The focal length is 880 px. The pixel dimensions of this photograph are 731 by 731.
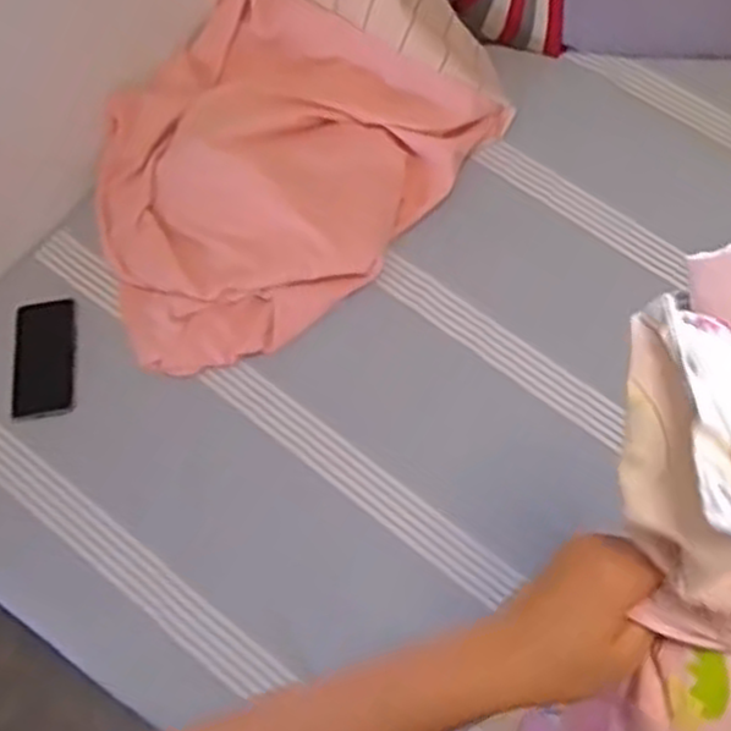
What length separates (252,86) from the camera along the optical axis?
1232mm

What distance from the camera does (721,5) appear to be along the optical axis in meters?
1.184

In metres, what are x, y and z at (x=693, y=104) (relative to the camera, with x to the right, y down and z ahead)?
(0.478, -0.383, 1.233)

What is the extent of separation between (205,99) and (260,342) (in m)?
0.355

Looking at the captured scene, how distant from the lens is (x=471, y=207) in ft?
3.915

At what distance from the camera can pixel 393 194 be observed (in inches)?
47.20

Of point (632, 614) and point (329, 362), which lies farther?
point (329, 362)

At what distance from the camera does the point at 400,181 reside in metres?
1.200

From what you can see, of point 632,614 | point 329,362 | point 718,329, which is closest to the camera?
point 718,329

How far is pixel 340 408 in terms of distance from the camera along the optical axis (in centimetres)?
115.5

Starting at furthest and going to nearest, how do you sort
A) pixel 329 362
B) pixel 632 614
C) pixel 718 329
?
pixel 329 362 > pixel 632 614 > pixel 718 329

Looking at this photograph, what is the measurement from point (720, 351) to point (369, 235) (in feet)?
2.895

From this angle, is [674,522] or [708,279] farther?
[708,279]

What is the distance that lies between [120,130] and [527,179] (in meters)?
0.541

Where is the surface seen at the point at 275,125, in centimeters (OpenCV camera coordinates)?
(-11.2, -31.8, 121.5)

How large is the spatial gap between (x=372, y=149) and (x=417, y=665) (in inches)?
35.87

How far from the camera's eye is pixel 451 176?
120.6 cm

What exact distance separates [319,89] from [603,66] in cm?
41.7

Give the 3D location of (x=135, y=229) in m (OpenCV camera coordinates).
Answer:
(-0.288, -0.176, 1.219)

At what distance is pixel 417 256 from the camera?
1.201 m

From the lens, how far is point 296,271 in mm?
1172

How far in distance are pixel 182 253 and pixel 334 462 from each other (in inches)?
13.11
